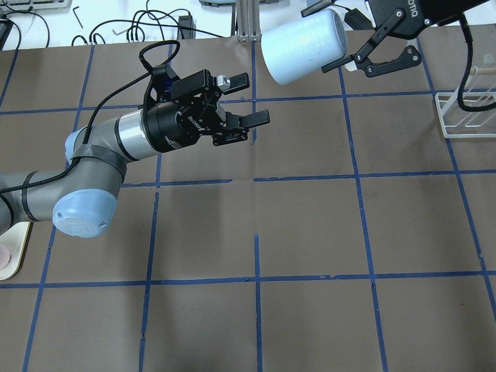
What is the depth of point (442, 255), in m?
0.785
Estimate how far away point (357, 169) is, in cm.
87.9
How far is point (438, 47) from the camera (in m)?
1.027
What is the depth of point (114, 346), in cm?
74.4
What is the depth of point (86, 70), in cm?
105.8
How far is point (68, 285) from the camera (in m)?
0.802
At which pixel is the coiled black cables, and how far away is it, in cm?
(180, 19), 121.1 cm
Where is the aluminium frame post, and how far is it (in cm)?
(248, 11), 97.2 cm
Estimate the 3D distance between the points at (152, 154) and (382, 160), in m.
0.581
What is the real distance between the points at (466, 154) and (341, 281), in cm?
45.0
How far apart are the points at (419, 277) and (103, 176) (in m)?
0.661
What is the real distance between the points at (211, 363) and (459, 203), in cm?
65.2
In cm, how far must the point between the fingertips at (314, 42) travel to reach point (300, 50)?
3.2
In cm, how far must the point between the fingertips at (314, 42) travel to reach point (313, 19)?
3.5
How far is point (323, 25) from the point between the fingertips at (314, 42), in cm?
3.8
